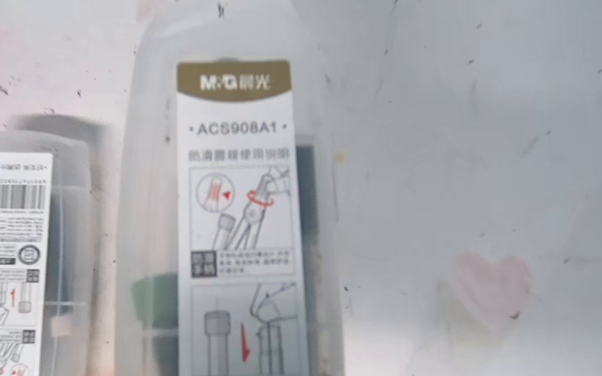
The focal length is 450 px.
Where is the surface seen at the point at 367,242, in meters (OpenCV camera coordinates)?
(0.029, 0.024, 0.212)

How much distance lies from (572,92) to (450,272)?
10.4 cm

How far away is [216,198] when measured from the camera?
79 mm

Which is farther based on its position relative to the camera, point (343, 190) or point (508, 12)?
point (508, 12)

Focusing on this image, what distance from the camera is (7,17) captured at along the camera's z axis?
202mm

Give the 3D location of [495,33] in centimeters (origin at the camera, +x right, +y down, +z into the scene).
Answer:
(9.1, -6.8, 24.8)

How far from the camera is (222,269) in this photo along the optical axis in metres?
0.07

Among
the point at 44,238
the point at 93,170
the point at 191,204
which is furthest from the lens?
the point at 93,170

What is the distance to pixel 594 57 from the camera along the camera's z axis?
10.02 inches

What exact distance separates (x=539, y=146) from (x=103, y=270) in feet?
0.69

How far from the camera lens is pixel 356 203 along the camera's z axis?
0.21 m

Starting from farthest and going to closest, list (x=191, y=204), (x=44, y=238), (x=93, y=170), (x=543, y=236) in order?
(x=543, y=236) → (x=93, y=170) → (x=44, y=238) → (x=191, y=204)

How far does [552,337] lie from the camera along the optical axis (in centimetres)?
21.8

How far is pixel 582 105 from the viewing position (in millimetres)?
247

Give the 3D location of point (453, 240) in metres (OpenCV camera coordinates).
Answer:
(0.067, 0.024, 0.219)

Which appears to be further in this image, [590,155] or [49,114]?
[590,155]

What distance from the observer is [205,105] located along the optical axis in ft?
0.28

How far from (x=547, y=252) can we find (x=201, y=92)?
196mm

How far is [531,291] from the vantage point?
0.22 metres

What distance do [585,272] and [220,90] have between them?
20.8 cm

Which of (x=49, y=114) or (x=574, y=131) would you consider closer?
(x=49, y=114)

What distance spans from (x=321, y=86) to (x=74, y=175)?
11.9 cm

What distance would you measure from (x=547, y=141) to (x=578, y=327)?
0.267 ft
